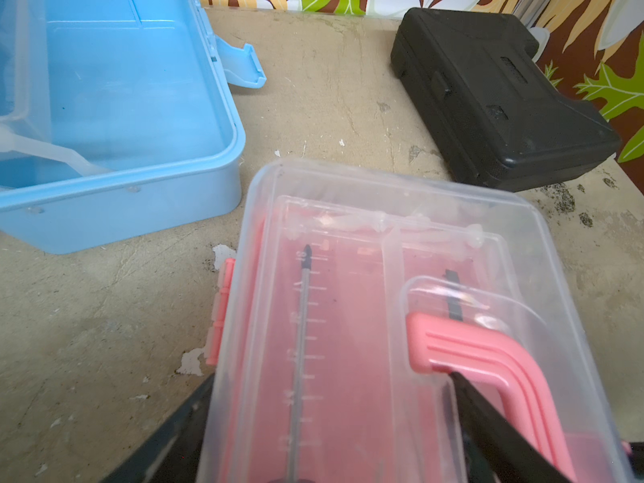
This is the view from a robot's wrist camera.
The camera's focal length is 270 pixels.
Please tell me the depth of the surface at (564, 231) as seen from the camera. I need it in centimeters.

30.0 cm

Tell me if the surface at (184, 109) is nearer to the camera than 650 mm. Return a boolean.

true

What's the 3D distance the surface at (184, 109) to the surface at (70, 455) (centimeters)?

25.8 cm

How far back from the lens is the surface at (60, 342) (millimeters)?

183 mm

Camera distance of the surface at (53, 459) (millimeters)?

161 mm

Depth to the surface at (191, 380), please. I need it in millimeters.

184 mm

